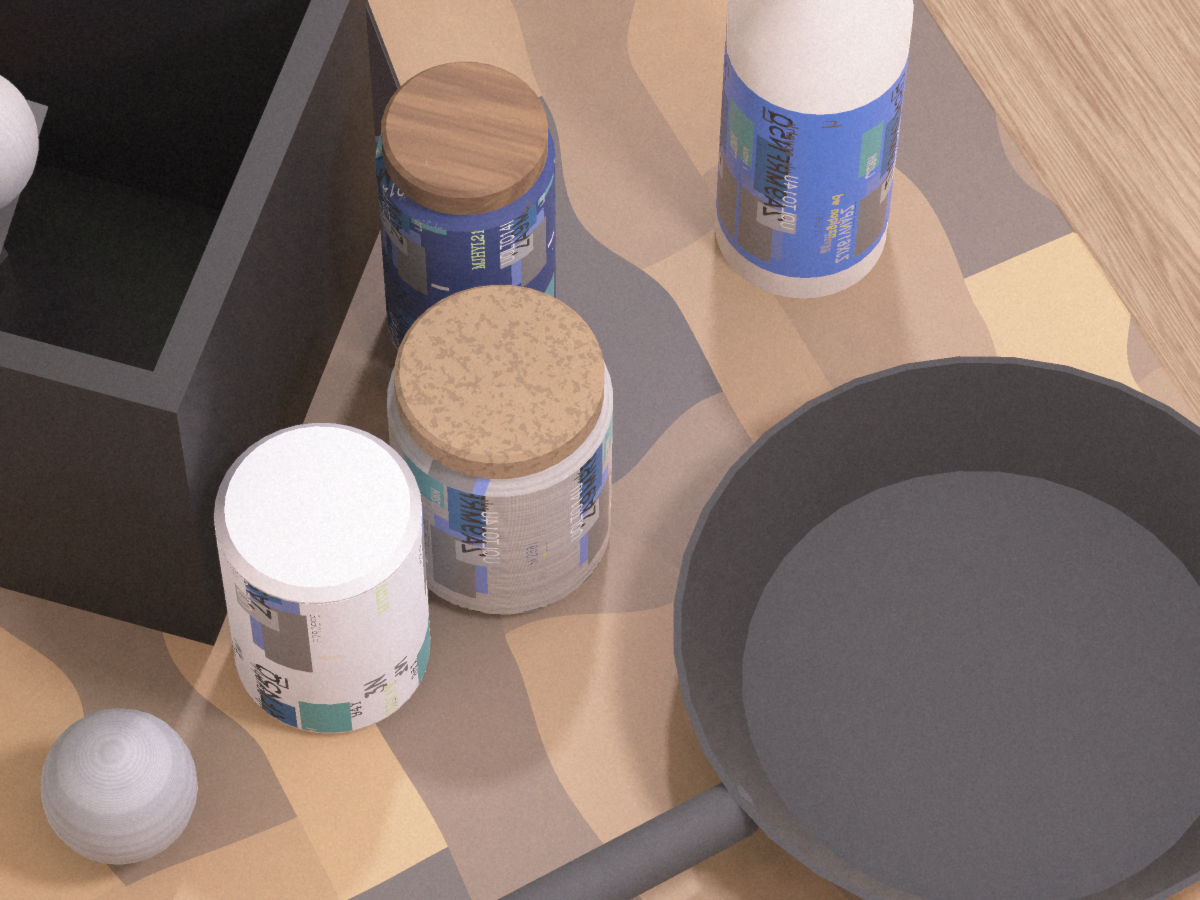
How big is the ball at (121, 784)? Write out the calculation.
Actual size ≈ 5.6 cm
Endpoints: (45, 810), (193, 761)
Size in pixels = sqrt((193 - 45)^2 + (810 - 761)^2) = 156 px
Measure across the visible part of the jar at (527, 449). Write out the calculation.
Actual size ≈ 8.0 cm
Endpoints: (394, 449), (611, 449)
Size in pixels = 611 - 394 = 217 px
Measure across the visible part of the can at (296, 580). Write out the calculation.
Actual size ≈ 7.2 cm
Endpoints: (224, 590), (425, 565)
Size in pixels = sqrt((425 - 224)^2 + (590 - 565)^2) = 203 px
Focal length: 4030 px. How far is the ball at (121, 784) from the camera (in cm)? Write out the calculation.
Distance from the camera = focal length * actual size / size in pixels = 4030 * 5.6 / 156 = 144.7 cm
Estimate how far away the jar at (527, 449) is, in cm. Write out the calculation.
Distance from the camera = focal length * actual size / size in pixels = 4030 * 8.0 / 217 = 148.6 cm
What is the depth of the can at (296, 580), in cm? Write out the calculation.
Distance from the camera = focal length * actual size / size in pixels = 4030 * 7.2 / 203 = 142.9 cm
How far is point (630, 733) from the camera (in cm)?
150.9
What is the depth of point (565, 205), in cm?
163.1
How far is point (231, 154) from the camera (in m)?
1.587
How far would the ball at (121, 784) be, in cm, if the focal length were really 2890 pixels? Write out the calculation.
Distance from the camera = focal length * actual size / size in pixels = 2890 * 5.6 / 156 = 103.7 cm
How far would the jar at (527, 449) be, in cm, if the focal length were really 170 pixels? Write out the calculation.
Distance from the camera = focal length * actual size / size in pixels = 170 * 8.0 / 217 = 6.3 cm
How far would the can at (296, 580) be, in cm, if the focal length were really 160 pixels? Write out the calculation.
Distance from the camera = focal length * actual size / size in pixels = 160 * 7.2 / 203 = 5.7 cm
